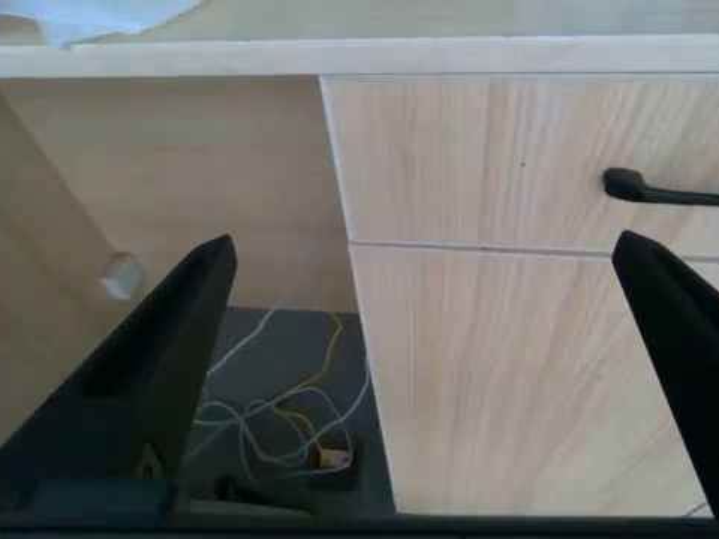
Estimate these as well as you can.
Please tell me the depth of the spot at 15,303 as seen from the camera. Use centimeters. A rough figure will do. Just the number. -> 96
How much farther into the scene does the spot at 363,193 lie than the spot at 108,419? Use centimeters. A rough figure will do. Just the number. -> 24
How far from the camera would you say the spot at 330,349 is? Use centimeters. A rough figure will do. Just the number. -> 119
Which one is closer to the lens, the spot at 436,36 or the spot at 300,354, in this image? -> spot at 436,36
Distance of the spot at 167,136 from the lens? Use centimeters. A rough figure will do. Just the number. -> 91
Not the pixel distance, the real one: how far is the spot at 363,193 from the spot at 436,36? Use centimeters. A rough figure will do. Just the number. -> 11
Let me check the distance from the spot at 108,419 to the spot at 167,136. Use centimeters. A rough figure will do. Just the number. -> 93
